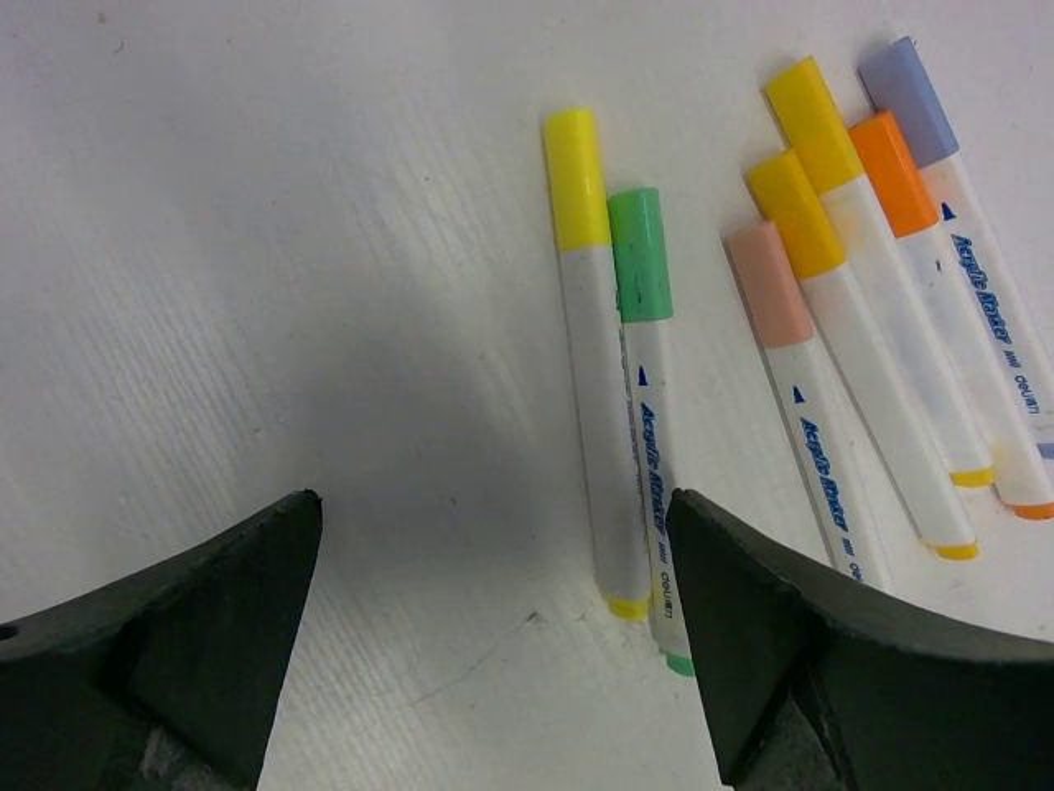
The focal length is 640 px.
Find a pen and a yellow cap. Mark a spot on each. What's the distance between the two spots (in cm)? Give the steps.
Pen: at (572, 147), depth: about 14.7 cm
Yellow cap: at (799, 98), depth: about 15.4 cm
Offset across the image: about 5.8 cm
Depth offset = 15.4 - 14.7 = 0.7 cm
Total distance = sqrt(offset across the image^2 + depth offset^2) = sqrt(5.8^2 + 0.7^2) = 5.8 cm
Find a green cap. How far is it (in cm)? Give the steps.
Location: (638, 239)
Edges: (632, 191), (647, 320)
Apparent size = sqrt((647 - 632)^2 + (320 - 191)^2) = 130 px
Physical size: about 3.0 cm
Depth = focal length * physical size / apparent size = 640 * 3.0 / 130 = 14.8 cm
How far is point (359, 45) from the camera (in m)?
0.143
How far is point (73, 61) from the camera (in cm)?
13.4
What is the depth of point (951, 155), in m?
0.160
